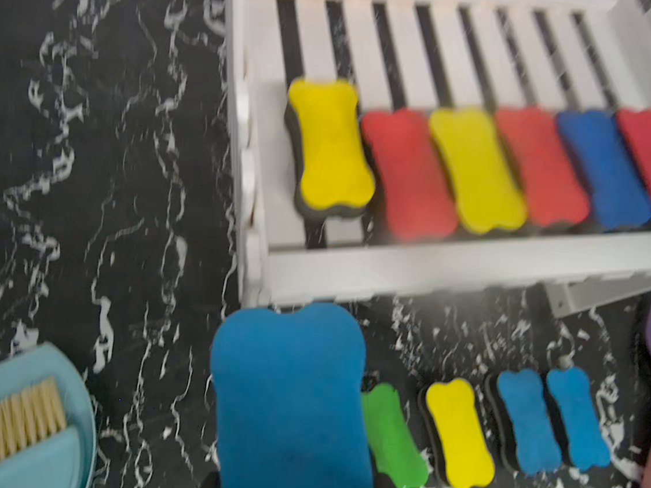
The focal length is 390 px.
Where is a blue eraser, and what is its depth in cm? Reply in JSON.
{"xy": [589, 132], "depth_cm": 21.9}
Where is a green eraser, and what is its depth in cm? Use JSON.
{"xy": [401, 463], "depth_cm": 27.8}
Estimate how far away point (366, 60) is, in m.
0.240
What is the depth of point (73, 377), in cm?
27.6
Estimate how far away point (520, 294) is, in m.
0.356
